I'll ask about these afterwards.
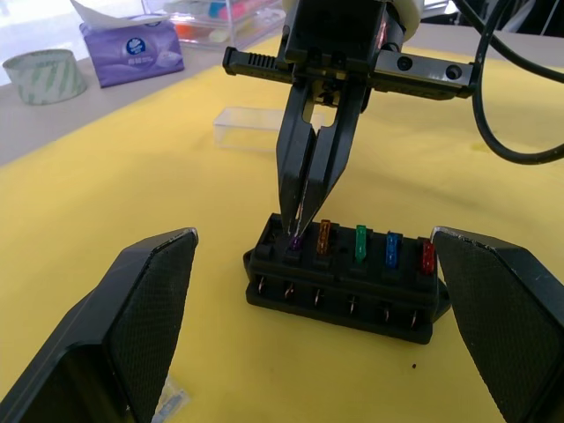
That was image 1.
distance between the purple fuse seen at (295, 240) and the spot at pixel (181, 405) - 0.090 m
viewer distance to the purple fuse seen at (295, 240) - 0.179 m
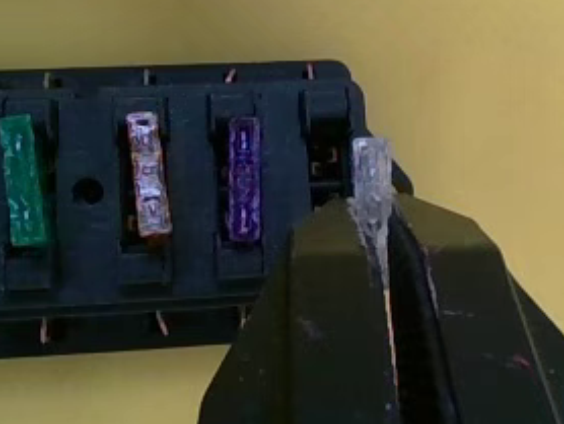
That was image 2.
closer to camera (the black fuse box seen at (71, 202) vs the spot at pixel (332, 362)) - The spot at pixel (332, 362)
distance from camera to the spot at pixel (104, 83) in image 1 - 0.454 m
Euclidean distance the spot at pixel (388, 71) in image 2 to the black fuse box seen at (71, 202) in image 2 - 0.068 m
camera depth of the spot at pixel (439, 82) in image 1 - 0.143 m
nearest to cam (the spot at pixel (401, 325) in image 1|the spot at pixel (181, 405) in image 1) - The spot at pixel (181, 405) in image 1
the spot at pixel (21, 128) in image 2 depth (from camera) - 0.119 m
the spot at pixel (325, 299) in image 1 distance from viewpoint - 0.179 m
